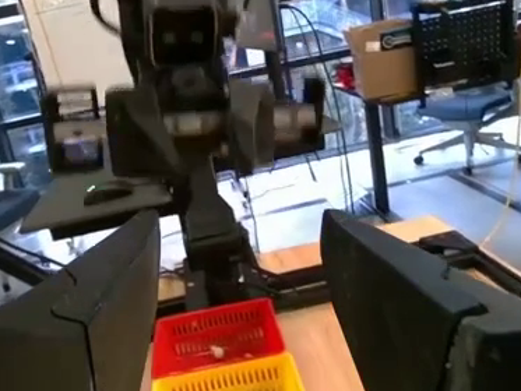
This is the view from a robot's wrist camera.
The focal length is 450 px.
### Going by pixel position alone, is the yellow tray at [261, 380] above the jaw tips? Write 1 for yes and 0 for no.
0

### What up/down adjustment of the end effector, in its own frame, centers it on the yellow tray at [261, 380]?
35.0 cm down

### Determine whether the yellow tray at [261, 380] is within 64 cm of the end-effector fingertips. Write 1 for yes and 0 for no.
1

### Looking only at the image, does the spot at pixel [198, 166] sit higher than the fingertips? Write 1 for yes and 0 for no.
1

